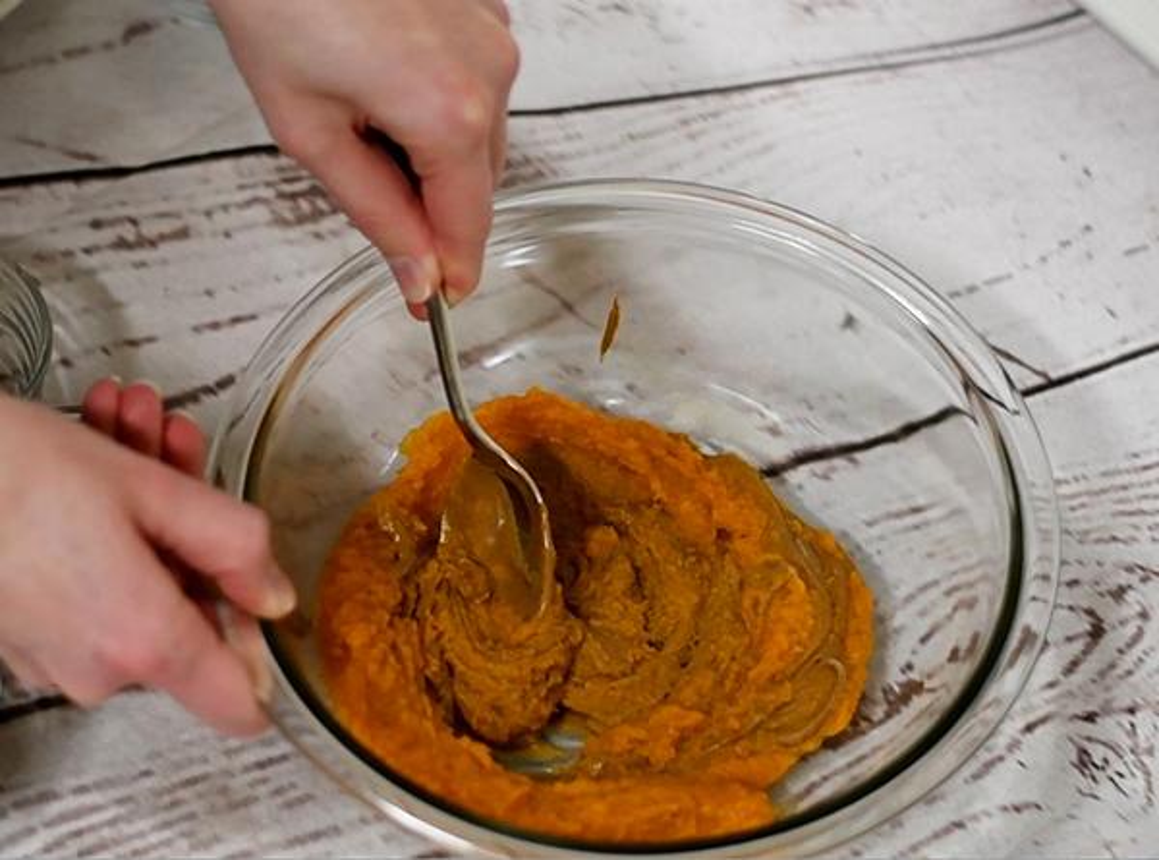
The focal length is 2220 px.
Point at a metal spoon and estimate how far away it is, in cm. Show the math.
Position in the image: (497, 464)
Edge pixels: (427, 302), (547, 600)
Apparent span = √((547 − 427)² + (600 − 302)²) = 321 px
Actual span ≈ 10.0 cm
Distance from the camera = focal length × actual span ÷ apparent span = 2220 × 10.0 ÷ 321 = 69.2 cm
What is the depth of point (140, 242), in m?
0.79
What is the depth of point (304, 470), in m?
0.71
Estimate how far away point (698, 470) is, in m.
0.73
